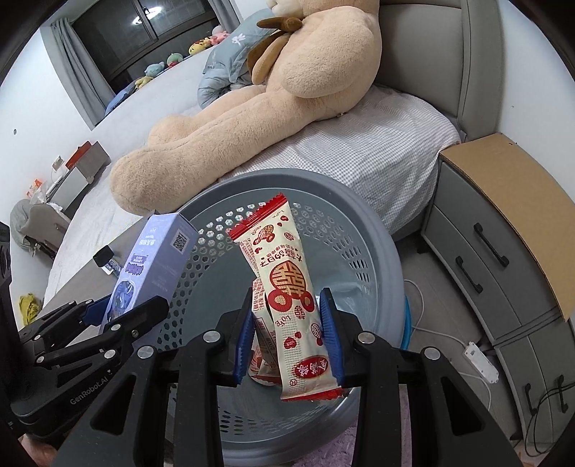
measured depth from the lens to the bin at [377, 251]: 13 centimeters
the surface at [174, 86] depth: 116 centimeters
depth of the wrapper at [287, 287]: 11 centimeters
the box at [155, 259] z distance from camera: 14 centimeters
